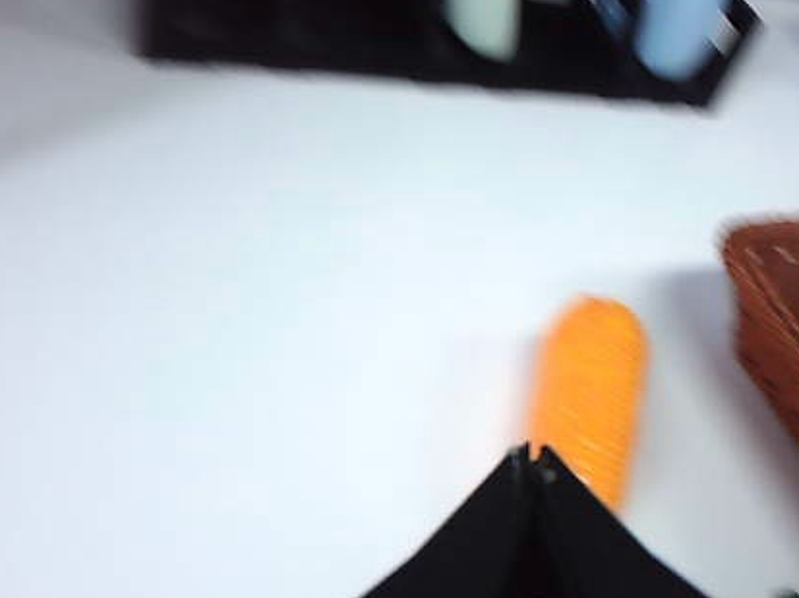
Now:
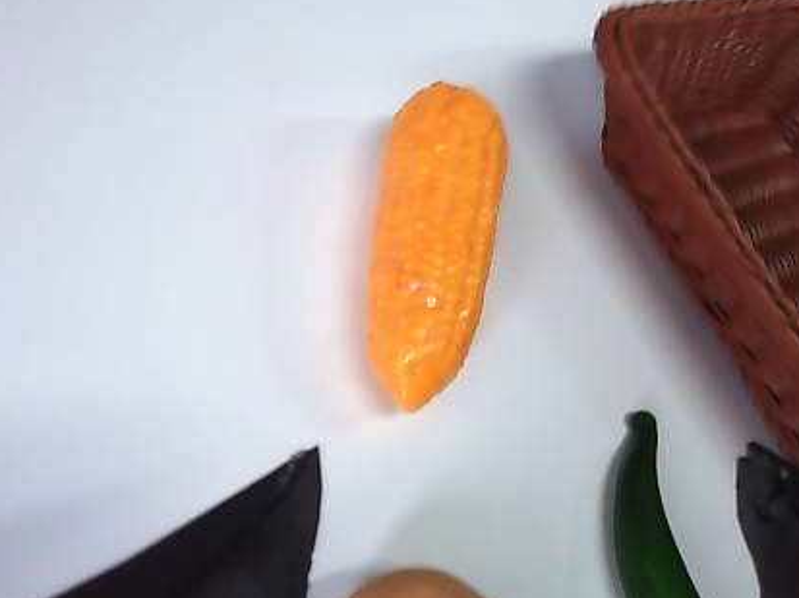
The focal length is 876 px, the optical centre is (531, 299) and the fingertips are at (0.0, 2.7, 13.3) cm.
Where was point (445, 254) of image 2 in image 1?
[593, 437]
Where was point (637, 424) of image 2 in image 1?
out of view
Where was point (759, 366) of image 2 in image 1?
out of view
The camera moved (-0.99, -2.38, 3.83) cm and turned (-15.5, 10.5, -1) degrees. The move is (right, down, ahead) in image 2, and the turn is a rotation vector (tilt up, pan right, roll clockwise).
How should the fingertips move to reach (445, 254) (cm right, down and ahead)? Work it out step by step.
Match in image 1: (593, 437)
Lens distortion: small
With the camera's turn undone = (593, 437) rotated by (15.5, -10.5, 1) degrees = (431, 198)
Shift in y = 198 - 254 = -56 px
Pixels from centre = 198 - 299 = -101 px
Depth = (focal length · move down - pixels from centre · move ahead) / shift = (876 · (-2.38) - (-101) · 3.83) / (-56) = (-2084.88 - (-386.83)) / (-56) = -1698.05 / (-56) = 30.3 cm
Right of the camera = (x - centre x) · depth / focal length = (445 - 531) · 30.3 / 876 = -3.0 cm
Down from the camera = (y - centre y) · depth / focal length = (254 - 299) · 30.3 / 876 = -1.6 cm
From the fingertips = (right, down, depth) - fingertips = (-3.0, -1.6, 30.3) - (0.0, 2.7, 13.3) = (-3.0, -4.3, 17.0) cm
Would the fingertips close on that exact spot? no
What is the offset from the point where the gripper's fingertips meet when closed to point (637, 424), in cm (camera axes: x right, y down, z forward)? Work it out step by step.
Match in image 1: out of view, so can't triangulate
Depth ≈ 36.0 cm
Right of the camera = (x - centre x) · depth / focal length = (637 - 531) · 36.0 / 876 = 4.4 cm
Down from the camera = (y - centre y) · depth / focal length = (424 - 299) · 36.0 / 876 = 5.1 cm
From the fingertips = (right, down, depth) - fingertips = (4.4, 5.1, 36.0) - (0.0, 2.7, 13.3) = (4.4, 2.4, 22.7) cm
Would the fingertips close on that exact spot? no
